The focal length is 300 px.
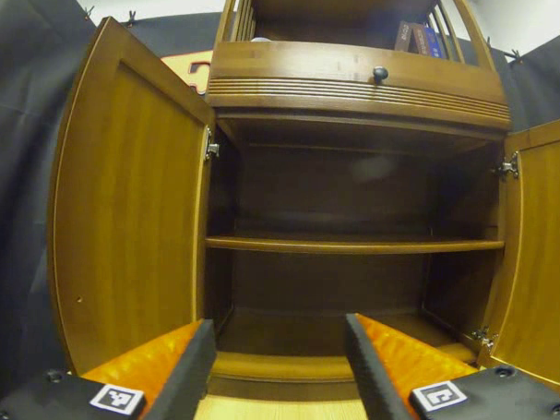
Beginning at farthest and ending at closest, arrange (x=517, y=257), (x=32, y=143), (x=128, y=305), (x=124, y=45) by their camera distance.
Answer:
(x=32, y=143), (x=517, y=257), (x=128, y=305), (x=124, y=45)

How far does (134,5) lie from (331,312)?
7.283 feet

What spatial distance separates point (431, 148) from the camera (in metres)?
0.605

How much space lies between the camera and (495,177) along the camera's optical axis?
47.1 cm

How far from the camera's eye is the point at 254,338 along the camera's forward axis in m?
0.638

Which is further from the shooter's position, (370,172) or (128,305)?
(370,172)

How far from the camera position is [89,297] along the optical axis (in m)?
0.188

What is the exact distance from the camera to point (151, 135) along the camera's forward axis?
0.282 meters

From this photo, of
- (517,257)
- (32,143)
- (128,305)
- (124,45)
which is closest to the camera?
(124,45)

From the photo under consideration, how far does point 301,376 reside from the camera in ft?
1.480

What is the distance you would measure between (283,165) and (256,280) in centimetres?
36.2

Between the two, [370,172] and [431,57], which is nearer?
[431,57]

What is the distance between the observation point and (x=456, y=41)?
539 millimetres

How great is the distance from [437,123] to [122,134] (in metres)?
0.475

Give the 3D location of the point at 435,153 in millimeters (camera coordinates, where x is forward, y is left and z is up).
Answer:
(663, -397, 155)

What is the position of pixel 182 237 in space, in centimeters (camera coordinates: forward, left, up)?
(39.4, 13.6, -4.5)

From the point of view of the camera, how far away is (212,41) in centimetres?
94.8

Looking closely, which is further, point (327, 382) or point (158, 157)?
point (327, 382)

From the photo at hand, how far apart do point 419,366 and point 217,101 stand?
0.471 m

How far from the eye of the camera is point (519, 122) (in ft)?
3.201

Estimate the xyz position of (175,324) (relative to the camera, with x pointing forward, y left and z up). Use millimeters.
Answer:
(368, 144, -184)

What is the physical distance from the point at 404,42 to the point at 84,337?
904 millimetres

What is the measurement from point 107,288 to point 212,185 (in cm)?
30.7
